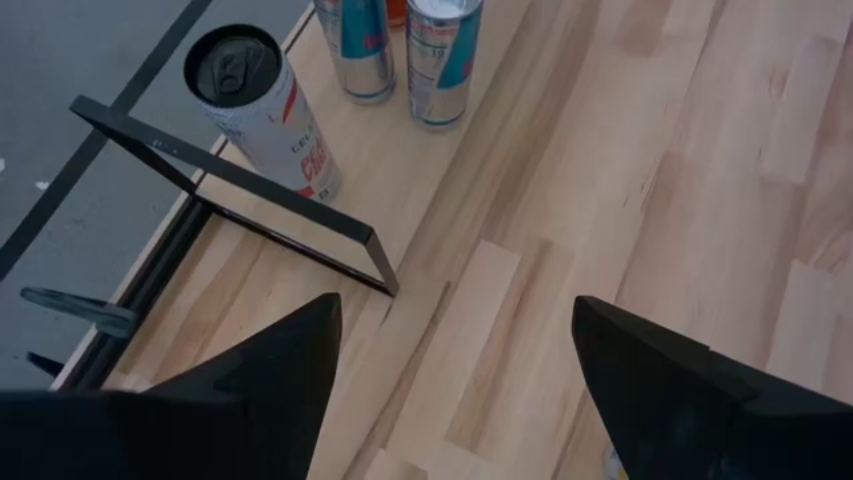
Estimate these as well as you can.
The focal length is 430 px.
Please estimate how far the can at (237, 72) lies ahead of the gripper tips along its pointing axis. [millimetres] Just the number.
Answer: 156
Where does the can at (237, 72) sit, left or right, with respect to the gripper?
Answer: left
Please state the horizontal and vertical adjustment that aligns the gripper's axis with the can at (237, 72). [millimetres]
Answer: 116 left / 64 up
